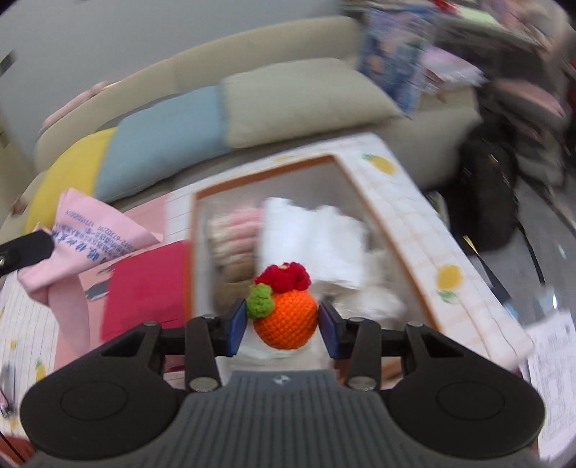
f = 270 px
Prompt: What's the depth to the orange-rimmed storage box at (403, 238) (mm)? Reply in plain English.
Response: The orange-rimmed storage box at (403, 238) lies at roughly 395 millimeters from the camera.

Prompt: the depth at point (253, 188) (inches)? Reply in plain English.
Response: Point (253, 188) is at a depth of 15.4 inches.

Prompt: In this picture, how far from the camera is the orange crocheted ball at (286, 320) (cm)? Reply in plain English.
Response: The orange crocheted ball at (286, 320) appears at a camera distance of 13.1 centimeters.

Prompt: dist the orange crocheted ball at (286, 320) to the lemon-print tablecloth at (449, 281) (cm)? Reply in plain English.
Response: The 3D distance between the orange crocheted ball at (286, 320) and the lemon-print tablecloth at (449, 281) comes to 30.8 centimeters.

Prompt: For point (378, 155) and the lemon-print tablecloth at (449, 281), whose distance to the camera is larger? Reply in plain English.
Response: For point (378, 155) versus the lemon-print tablecloth at (449, 281), the deeper object is point (378, 155).

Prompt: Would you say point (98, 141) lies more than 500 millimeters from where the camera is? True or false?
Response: true

